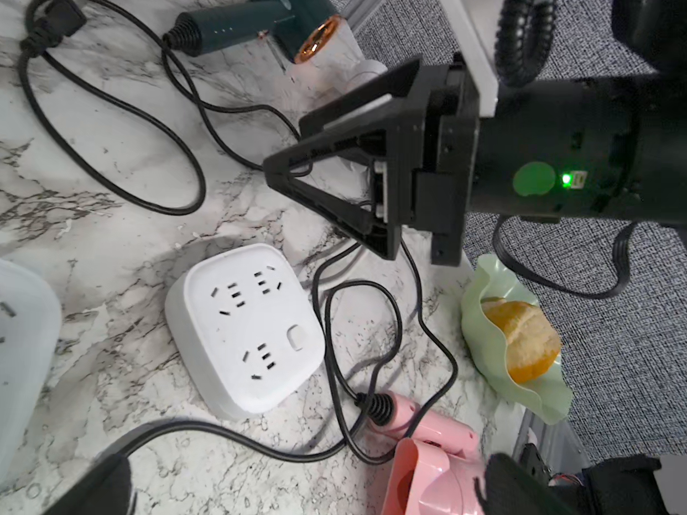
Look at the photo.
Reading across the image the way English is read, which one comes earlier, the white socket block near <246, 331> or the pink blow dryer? the white socket block
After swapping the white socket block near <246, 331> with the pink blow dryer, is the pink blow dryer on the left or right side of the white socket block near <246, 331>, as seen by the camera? left
